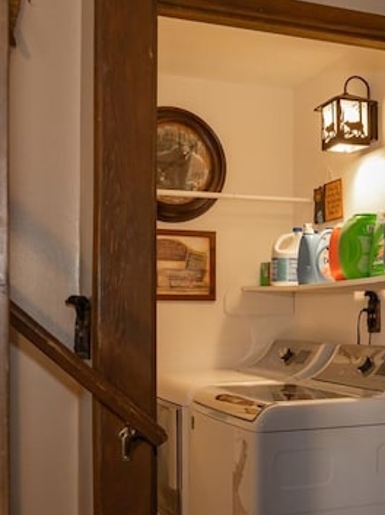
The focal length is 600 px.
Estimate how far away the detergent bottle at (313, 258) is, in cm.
289.1
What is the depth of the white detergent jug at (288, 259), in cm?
308.4
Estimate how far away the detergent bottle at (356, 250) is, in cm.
260.4
